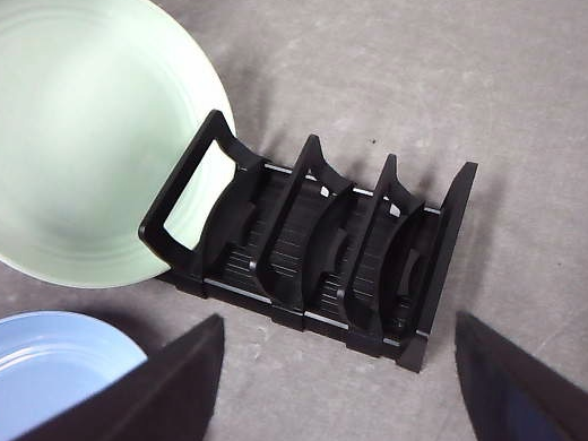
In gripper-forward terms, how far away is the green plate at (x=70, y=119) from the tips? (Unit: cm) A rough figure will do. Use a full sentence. Ignoring sideways offset, the green plate at (x=70, y=119) is ahead of the fingertips along the gripper's pointing direction by 23 centimetres.
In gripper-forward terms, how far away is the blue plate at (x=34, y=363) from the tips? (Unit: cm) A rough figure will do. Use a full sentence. Ignoring sideways offset, the blue plate at (x=34, y=363) is ahead of the fingertips along the gripper's pointing direction by 18 centimetres.
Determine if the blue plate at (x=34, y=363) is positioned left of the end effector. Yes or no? Yes.
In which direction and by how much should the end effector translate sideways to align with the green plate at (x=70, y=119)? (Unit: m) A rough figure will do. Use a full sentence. The left/right gap between the gripper fingers and the green plate at (x=70, y=119) measures 0.18 metres to the left.
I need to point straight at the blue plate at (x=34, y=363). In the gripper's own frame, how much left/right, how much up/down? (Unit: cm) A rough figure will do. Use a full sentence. The gripper should go 20 centimetres to the left and 15 centimetres down.
